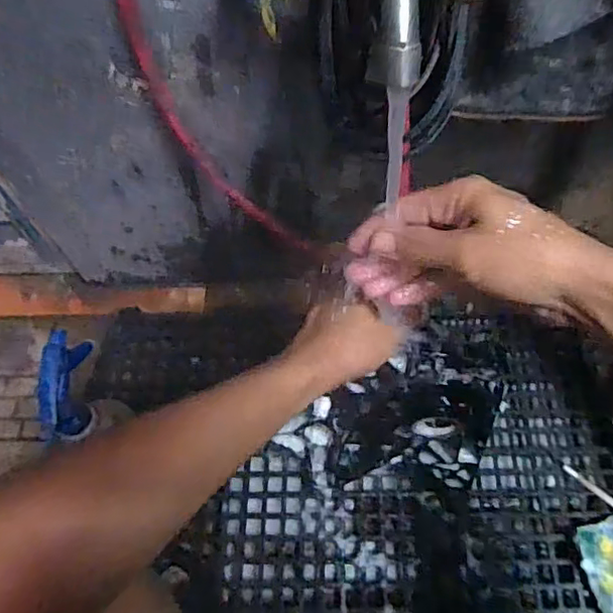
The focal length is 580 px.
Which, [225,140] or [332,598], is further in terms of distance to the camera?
[332,598]

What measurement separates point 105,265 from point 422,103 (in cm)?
67.9

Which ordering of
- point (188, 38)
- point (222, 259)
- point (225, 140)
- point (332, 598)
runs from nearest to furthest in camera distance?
point (188, 38), point (225, 140), point (332, 598), point (222, 259)

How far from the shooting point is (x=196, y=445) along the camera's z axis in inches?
12.65

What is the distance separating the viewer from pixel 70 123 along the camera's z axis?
64.3 cm

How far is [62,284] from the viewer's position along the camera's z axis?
3.144 ft

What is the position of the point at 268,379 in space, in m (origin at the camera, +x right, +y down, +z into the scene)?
(-0.022, 0.042, 0.364)

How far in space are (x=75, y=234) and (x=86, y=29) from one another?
1.234 feet

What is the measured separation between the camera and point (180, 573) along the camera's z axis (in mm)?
721

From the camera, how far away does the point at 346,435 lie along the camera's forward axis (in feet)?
1.954

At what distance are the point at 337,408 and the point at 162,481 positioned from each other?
294 mm

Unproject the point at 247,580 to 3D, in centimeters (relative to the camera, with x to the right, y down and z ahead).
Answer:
(-6.8, 32.0, 75.0)

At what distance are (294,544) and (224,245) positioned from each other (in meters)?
0.433

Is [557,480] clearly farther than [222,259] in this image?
No

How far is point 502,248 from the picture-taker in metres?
0.302

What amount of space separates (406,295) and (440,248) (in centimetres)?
6.2

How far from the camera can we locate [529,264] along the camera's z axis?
0.297 m

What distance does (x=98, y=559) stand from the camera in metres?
0.276

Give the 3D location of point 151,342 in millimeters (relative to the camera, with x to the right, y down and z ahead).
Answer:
(-232, 47, 904)

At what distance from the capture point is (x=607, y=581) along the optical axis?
68.2 cm

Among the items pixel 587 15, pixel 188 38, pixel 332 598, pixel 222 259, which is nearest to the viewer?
pixel 587 15

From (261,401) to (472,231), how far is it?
0.158 meters

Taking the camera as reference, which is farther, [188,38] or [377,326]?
[188,38]
